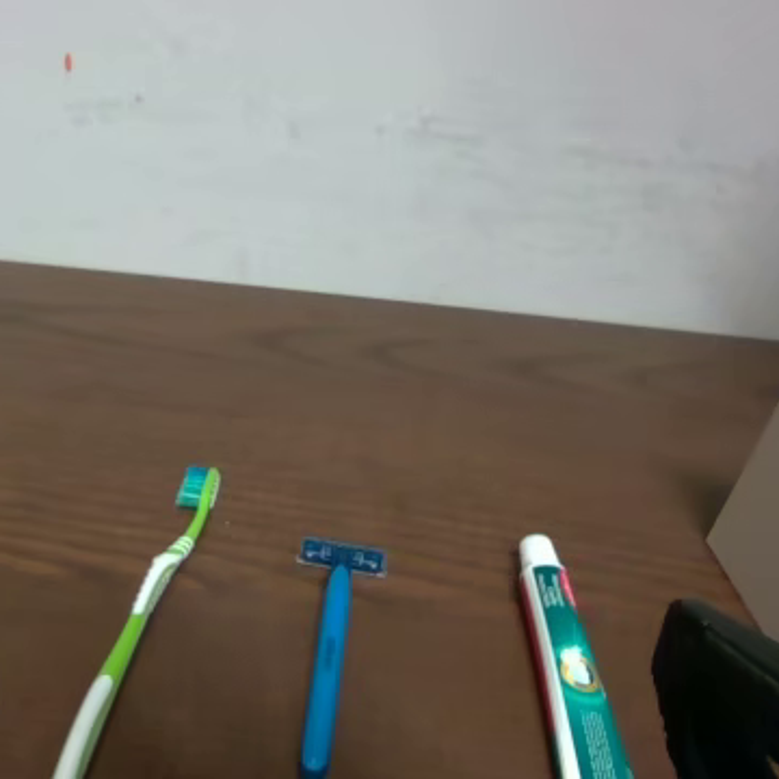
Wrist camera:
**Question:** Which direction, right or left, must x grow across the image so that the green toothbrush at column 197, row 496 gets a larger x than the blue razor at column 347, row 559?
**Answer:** Left

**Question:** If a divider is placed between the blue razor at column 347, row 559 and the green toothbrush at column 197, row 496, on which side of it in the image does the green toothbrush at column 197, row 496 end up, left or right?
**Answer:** Left

